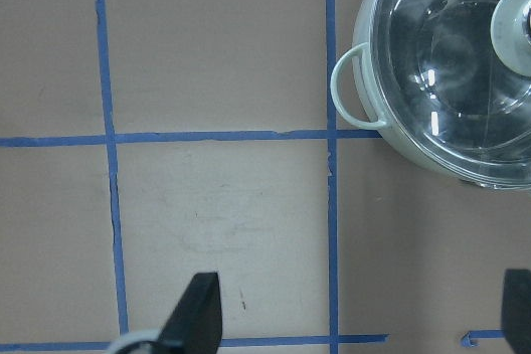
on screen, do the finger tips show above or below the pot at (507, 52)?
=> below
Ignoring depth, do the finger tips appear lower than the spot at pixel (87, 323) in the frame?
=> no
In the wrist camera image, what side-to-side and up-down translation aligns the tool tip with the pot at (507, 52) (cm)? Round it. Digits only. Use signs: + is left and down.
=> (-11, -8)
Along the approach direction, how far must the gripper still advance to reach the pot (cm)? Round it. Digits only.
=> 21
